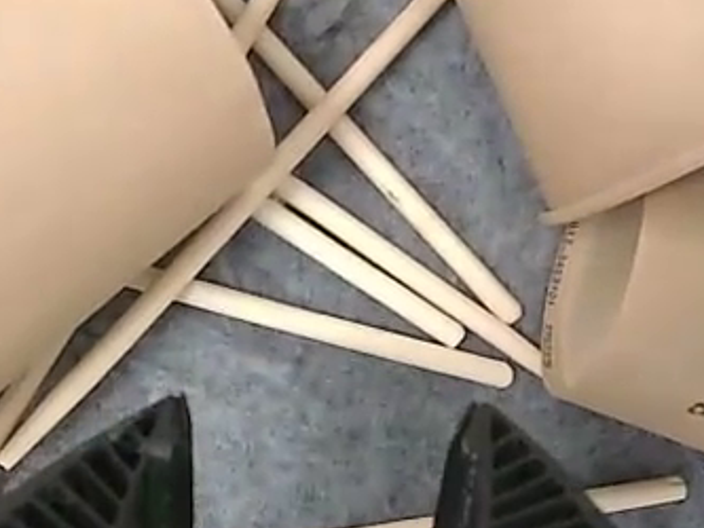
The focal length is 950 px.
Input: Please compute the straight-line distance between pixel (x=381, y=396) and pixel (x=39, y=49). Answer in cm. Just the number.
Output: 10.5
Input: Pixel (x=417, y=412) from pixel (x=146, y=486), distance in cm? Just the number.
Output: 10.2
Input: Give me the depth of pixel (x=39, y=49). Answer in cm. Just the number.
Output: 14.0
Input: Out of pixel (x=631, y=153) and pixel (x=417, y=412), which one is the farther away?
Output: pixel (x=417, y=412)
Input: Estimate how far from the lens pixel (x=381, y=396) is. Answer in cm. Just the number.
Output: 20.8
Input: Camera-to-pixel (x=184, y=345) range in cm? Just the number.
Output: 20.0
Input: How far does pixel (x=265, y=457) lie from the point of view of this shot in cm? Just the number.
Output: 20.1
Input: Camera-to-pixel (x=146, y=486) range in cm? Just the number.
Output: 11.6
